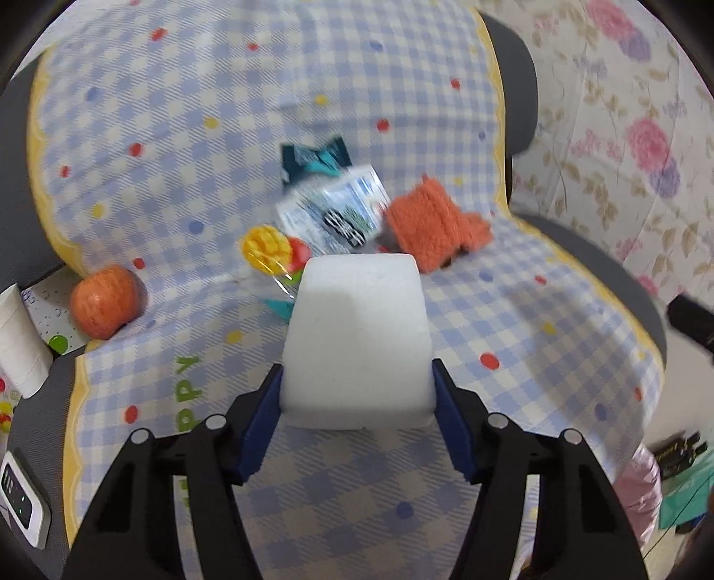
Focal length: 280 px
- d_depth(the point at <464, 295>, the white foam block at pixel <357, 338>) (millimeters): 103
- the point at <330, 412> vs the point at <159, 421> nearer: point at <330, 412>
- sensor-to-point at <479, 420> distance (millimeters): 75
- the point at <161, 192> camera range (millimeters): 187
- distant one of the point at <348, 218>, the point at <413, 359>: point at <348, 218>
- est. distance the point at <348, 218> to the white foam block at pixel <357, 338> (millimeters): 144
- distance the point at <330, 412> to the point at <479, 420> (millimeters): 56
